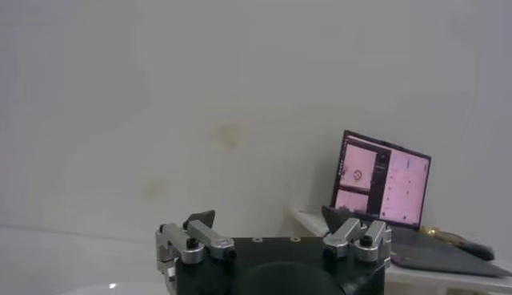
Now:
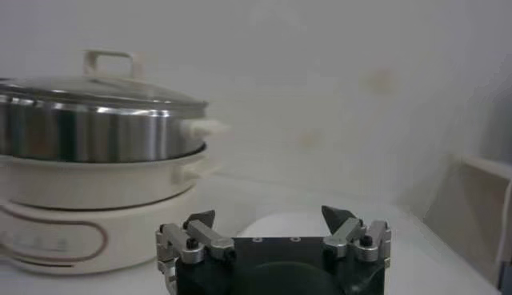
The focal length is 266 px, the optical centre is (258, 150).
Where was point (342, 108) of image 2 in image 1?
[189, 159]
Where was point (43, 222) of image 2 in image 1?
out of view
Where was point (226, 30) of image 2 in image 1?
[56, 57]
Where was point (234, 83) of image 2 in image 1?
[61, 119]
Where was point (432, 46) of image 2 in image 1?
[272, 112]
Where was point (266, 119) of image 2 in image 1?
[101, 163]
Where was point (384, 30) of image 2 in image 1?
[232, 90]
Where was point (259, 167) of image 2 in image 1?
[87, 219]
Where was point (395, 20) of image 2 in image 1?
[242, 84]
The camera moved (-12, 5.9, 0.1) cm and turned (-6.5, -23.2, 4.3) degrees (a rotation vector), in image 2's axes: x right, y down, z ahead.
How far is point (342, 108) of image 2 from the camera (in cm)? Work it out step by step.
Same point in image 1: (189, 159)
Lens distortion: small
With the camera's turn undone = (189, 159) rotated by (6.5, 23.2, -4.3) degrees = (298, 130)
Parallax in x = 298 − 342 = -44 px
Pixels from centre = 298 − 258 = 40 px
Depth = (focal length × move right − pixels from centre × move ahead) / parallax = (266 × (-12) − 40 × 0.1) / (-44) = (-3192 − 4) / (-44) = -3196 / (-44) = 72.6 cm
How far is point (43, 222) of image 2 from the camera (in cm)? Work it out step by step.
Same point in image 1: out of view, so can't triangulate
Estimated depth ≈ 28.9 cm
